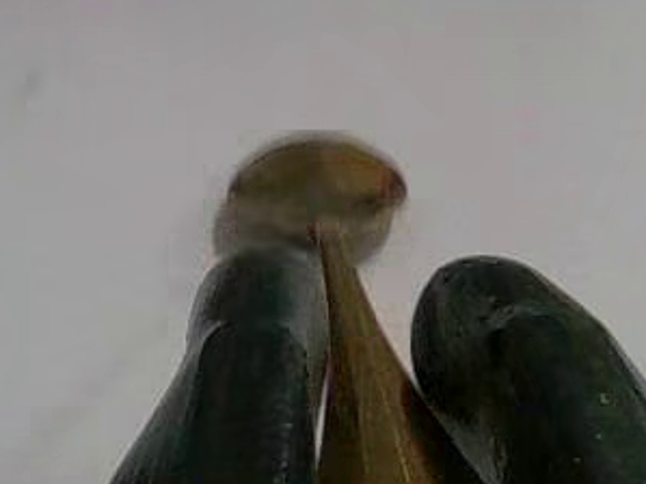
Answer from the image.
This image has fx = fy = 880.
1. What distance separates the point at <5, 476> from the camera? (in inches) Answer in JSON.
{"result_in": 5.3}
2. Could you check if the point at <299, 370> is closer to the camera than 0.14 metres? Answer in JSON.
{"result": true}
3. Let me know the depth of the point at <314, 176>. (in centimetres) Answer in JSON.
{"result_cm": 19.0}
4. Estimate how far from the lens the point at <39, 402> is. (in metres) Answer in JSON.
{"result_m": 0.147}
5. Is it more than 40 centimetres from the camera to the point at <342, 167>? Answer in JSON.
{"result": false}
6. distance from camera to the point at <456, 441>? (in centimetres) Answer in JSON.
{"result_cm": 8.4}
